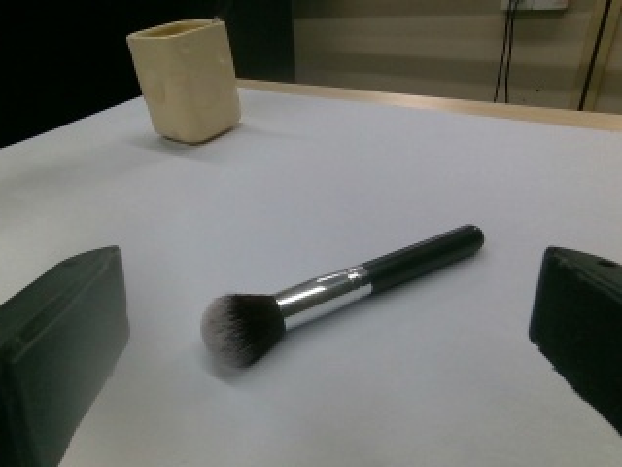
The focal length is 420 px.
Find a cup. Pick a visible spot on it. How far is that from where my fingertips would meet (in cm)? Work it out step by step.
Where the fingertips would meet: at (322, 257), depth ≈ 11.2 cm
Cup: at (181, 55), depth ≈ 39.4 cm
Ahead = object depth - fingertip depth = 39.4 - 11.2 = 28.2 cm
Right of the fingertips ≈ -10.9 cm
Down from the fingertips ≈ -17.3 cm
Distance = √(ahead² + right² + down²) = √(28.2² + (-10.9)² + (-17.3)²) = 34.8 cm
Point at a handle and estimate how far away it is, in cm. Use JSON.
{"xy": [416, 259], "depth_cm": 22.9}
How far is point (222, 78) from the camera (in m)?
0.43
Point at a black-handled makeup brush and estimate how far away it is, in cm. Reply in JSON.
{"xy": [247, 322], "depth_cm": 19.6}
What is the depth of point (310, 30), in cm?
165.6
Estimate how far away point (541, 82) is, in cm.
128.9
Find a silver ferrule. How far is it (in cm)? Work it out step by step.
Position in the image: (319, 296)
Opposite edges: (282, 311), (367, 277)
Apparent span = √((367 - 282)² + (311 - 277)²) = 92 px
Actual span ≈ 4.9 cm
Depth = focal length · actual span / apparent span = 420 · 4.9 / 92 = 22.4 cm
